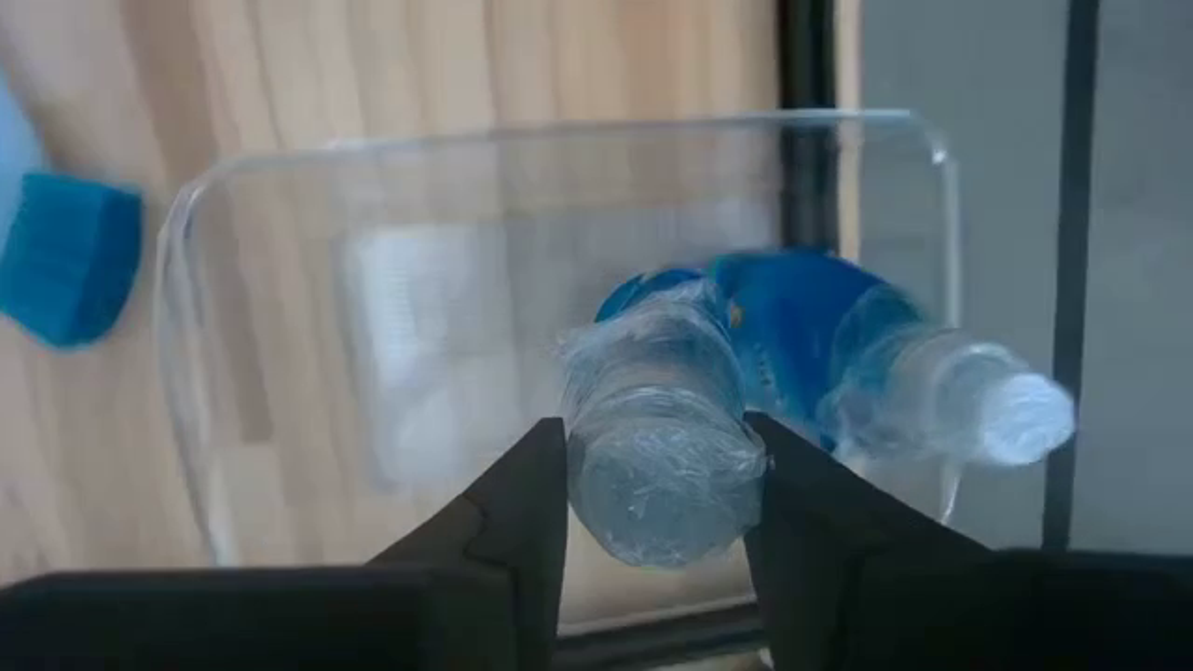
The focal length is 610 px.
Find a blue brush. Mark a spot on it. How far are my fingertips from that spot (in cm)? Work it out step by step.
Where the fingertips would meet: at (651, 444), depth ≈ 10.9 cm
Blue brush: at (71, 248), depth ≈ 22.4 cm
Ahead = object depth - fingertip depth = 22.4 - 10.9 = 11.5 cm
Right of the fingertips ≈ -20.5 cm
Down from the fingertips ≈ -5.3 cm
Total distance = sqrt(ahead^2 + right^2 + down^2) = sqrt(11.5^2 + (-20.5)^2 + (-5.3)^2) = 24.1 cm
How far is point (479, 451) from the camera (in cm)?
28.7
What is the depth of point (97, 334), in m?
0.24
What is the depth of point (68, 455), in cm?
26.0
